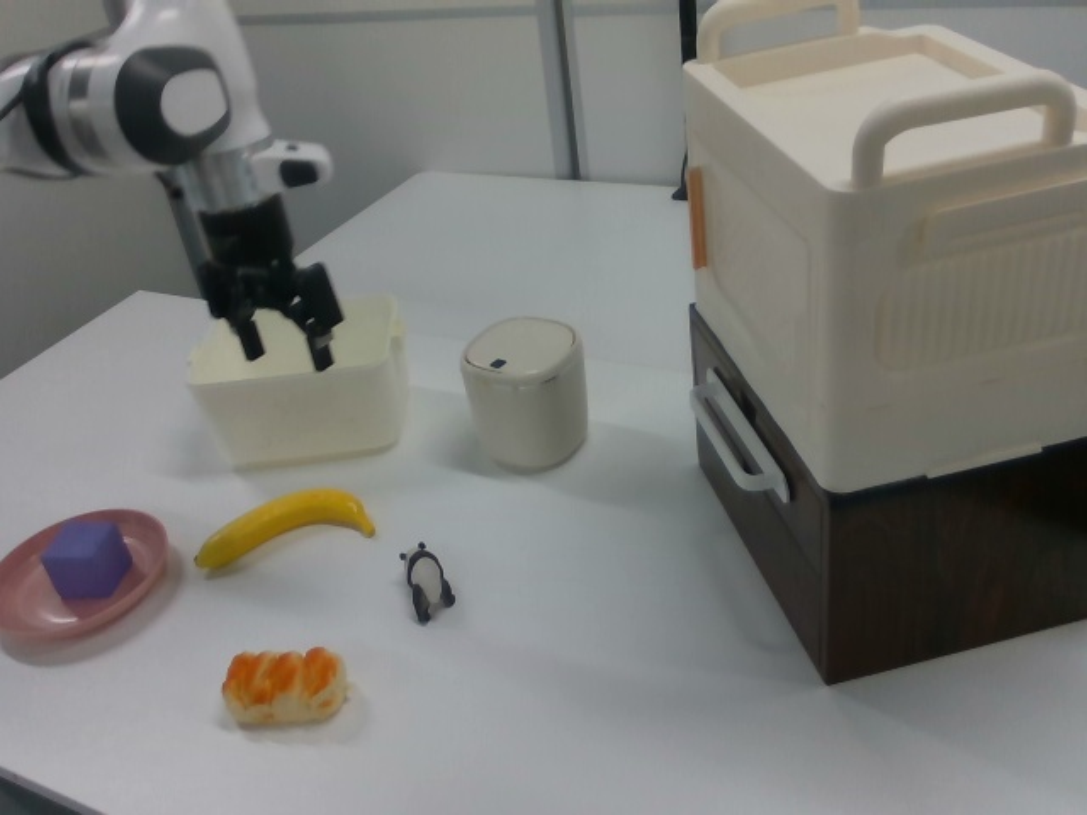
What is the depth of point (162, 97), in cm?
76.8
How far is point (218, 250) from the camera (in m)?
0.917
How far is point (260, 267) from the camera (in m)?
0.940
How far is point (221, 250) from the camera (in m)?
0.915
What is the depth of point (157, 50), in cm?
78.1
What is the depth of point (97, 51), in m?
0.780
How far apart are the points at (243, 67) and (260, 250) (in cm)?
15.5
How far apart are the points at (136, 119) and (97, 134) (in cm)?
3.5
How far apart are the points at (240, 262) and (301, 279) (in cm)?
5.6
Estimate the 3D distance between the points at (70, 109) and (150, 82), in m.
0.065
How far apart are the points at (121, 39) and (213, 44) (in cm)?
7.3
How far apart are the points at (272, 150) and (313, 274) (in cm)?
11.2
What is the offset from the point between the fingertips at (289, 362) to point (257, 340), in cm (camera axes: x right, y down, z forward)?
-3.7, -2.3, 1.9
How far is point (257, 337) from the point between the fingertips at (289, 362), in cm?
4.8
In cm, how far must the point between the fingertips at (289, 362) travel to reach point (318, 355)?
5.3
